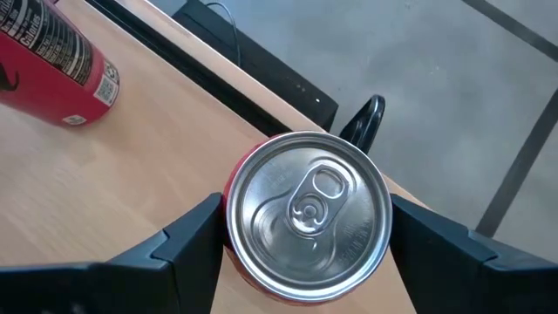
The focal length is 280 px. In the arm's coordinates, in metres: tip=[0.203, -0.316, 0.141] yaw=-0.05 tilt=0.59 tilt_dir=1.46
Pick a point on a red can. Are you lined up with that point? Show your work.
Red can: pixel (307, 217)
Where the gripper would land: (312, 206)
Offset right in the image ≈ -0.004 m
Offset up in the image ≈ -0.004 m
Image right, in the arm's axes = (cos(yaw), sin(yaw)) = (cos(-0.05), sin(-0.05)) = (0.999, -0.050)
Image up, in the arm's axes = (-sin(yaw), cos(yaw)) = (0.050, 0.999)
Move = offset right × image right + offset up × image up = -0.004 × (0.999, -0.050) + (-0.004) × (0.050, 0.999) = (-0.004, -0.004) m
Goal = tip + move = (0.203, -0.316) + (-0.004, -0.004) = (0.199, -0.320) m
Length of the move = √((-0.004)² + (-0.004)²) = 0.006 m
Lined up (within 0.02 m)? 0.006 < 0.02, so yes
